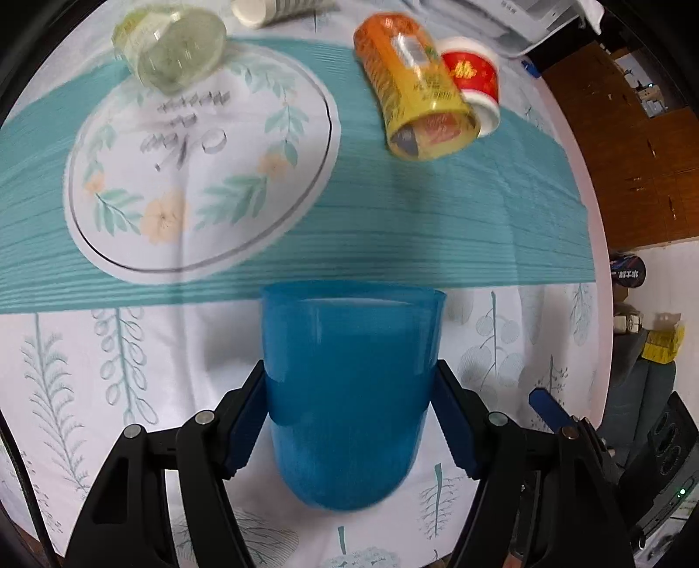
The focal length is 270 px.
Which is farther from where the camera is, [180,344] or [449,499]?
[449,499]

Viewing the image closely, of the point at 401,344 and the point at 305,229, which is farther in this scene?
the point at 305,229

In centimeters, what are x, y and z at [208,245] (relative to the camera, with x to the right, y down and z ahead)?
(-7.4, -2.7, 12.8)

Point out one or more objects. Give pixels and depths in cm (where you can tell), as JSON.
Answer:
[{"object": "blue cup", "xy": [350, 385], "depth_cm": 7.8}, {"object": "patterned tablecloth", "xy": [109, 350]}]

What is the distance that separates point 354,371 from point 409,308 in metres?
0.025

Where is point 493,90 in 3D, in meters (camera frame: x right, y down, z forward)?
(0.116, -0.165, 0.143)

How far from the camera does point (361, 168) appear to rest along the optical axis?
0.525ft

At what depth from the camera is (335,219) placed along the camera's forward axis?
152 mm

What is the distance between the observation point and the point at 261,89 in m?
0.140

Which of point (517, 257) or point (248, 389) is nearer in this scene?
point (248, 389)

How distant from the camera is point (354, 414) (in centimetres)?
7.9

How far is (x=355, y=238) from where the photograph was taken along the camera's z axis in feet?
0.509

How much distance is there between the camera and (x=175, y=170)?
0.122 m

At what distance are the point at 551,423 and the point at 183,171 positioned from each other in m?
0.313

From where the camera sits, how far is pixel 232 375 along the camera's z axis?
0.128m

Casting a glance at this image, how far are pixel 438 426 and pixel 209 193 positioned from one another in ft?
0.688

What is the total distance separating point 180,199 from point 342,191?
97mm

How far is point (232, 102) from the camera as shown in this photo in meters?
0.133
